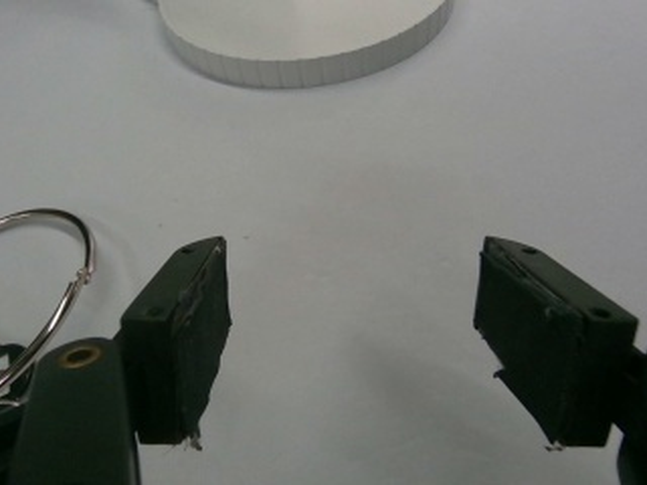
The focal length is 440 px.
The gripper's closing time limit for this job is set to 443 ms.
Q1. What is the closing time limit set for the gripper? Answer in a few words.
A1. 443 ms

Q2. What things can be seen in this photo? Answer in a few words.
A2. Gripper fingers, metal ring, dark piece with eyelet, round white object, table

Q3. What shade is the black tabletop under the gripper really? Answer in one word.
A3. White

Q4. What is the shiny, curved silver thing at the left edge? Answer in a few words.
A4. A metal ring

Q5. Range to the white tabletop at pixel <516, 152>? Answer in millimetres. Leave out the unit.
A5. 182

